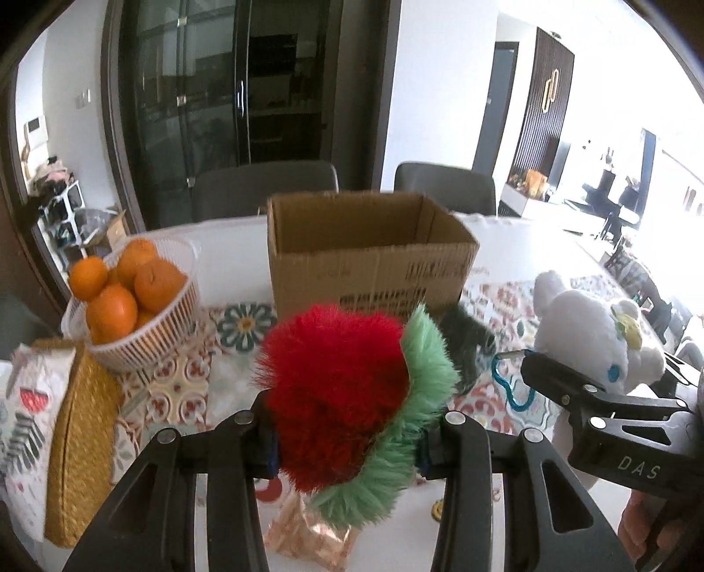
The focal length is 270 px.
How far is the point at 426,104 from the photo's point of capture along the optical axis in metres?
1.140

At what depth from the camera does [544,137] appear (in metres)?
1.977

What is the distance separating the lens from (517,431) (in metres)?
0.270

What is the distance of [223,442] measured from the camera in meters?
0.064

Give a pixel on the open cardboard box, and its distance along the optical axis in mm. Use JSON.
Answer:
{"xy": [370, 273], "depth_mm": 268}

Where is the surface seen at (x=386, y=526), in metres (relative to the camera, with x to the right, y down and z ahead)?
(0.037, 0.226, 0.196)

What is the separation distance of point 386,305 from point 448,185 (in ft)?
1.938

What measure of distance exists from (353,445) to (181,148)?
5.468 ft

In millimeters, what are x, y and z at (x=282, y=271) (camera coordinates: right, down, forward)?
(-61, -26, 243)

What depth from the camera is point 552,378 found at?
0.100m

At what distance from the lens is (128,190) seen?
1108 millimetres

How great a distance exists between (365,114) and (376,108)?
0.174 metres

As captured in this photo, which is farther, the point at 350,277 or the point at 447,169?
the point at 447,169

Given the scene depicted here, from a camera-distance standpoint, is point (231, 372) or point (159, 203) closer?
point (231, 372)

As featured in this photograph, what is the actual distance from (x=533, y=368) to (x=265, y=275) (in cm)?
42.2

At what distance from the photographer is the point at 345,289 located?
10.91 inches

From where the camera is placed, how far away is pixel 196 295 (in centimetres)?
36.4

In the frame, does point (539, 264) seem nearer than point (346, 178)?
Yes
